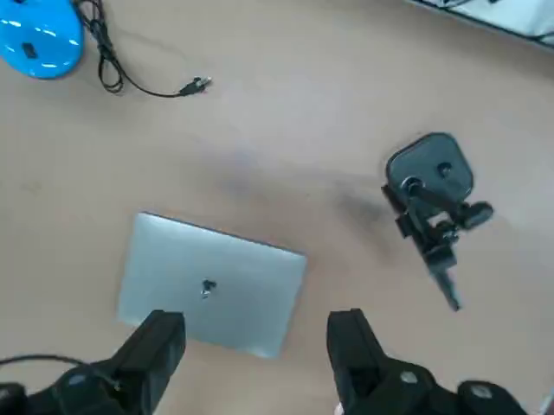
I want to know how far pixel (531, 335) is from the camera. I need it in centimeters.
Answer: 62.3 centimeters
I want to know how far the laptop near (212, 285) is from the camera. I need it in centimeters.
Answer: 59.3 centimeters
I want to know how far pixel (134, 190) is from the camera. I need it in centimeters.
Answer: 56.8 centimeters
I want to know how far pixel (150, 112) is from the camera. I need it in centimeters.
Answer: 54.2 centimeters
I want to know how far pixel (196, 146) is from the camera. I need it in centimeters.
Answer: 55.3 centimeters
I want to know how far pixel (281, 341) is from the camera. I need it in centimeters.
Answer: 62.0 centimeters
